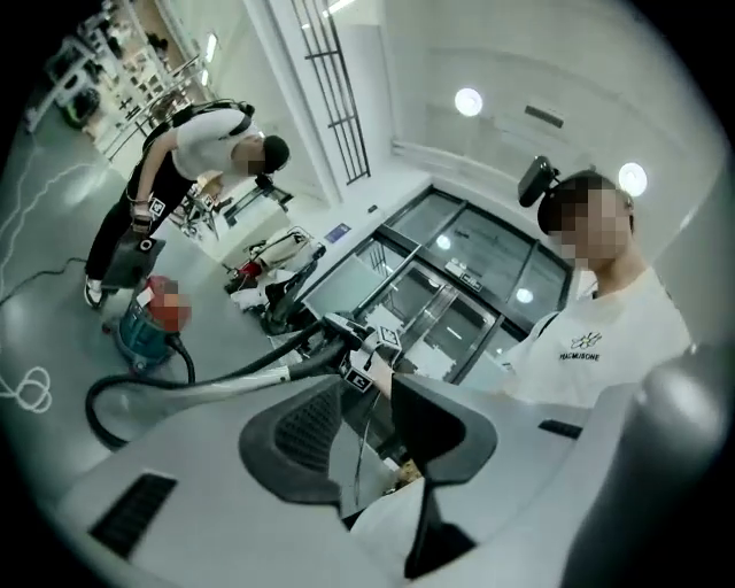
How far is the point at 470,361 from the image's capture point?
6.754ft

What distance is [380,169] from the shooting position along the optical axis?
12.669ft

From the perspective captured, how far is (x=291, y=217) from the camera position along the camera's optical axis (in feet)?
11.993

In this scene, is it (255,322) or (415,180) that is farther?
(415,180)

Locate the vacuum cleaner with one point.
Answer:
(151,326)

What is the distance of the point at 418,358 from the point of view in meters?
2.258

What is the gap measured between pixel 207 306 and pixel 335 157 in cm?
317.5

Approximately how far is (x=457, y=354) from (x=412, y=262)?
162.9 cm

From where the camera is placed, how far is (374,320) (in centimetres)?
262.3

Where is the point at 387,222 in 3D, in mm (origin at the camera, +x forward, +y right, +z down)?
(3448, 444, -1421)

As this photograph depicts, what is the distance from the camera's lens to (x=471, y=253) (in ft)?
9.521

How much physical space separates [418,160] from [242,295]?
4.695 meters

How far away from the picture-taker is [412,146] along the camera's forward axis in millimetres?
3393

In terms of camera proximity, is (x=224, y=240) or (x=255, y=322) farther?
(x=224, y=240)

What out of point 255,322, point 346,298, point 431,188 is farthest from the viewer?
point 431,188

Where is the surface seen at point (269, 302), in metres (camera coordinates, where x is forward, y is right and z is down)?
(2.482, -1.490, 0.183)

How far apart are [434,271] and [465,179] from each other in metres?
2.417

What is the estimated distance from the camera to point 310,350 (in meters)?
2.752
